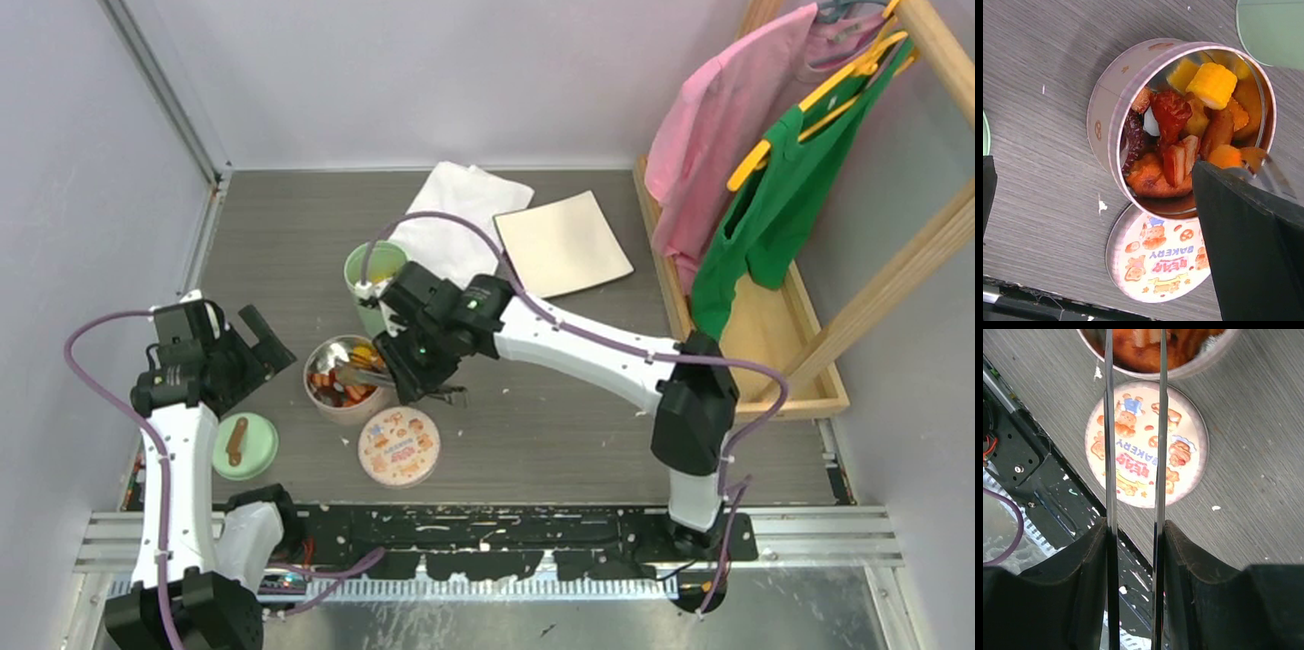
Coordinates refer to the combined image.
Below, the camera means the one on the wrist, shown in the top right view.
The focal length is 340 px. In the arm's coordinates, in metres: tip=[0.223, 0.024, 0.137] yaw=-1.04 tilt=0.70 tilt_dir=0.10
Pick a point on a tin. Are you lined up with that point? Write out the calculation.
Tin: at (1111, 104)
Going straight down, the gripper lands at: (1041, 108)
Gap right in the image ≈ 0.041 m
Gap up in the image ≈ 0.010 m
Image right, in the arm's axes = (cos(yaw), sin(yaw)) = (cos(-1.04), sin(-1.04)) = (0.506, -0.862)
Image up, in the arm's axes = (-sin(yaw), cos(yaw)) = (0.862, 0.506)
Move = gap right · image right + gap up · image up = 0.041 · (0.506, -0.862) + 0.010 · (0.862, 0.506) = (0.029, -0.030) m
New position = tip + move = (0.223, 0.024) + (0.029, -0.030) = (0.252, -0.006) m
Length of the move = √(0.029² + (-0.030)²) = 0.042 m
Lined up (within 0.02 m)? 0.042 ≥ 0.02, so no
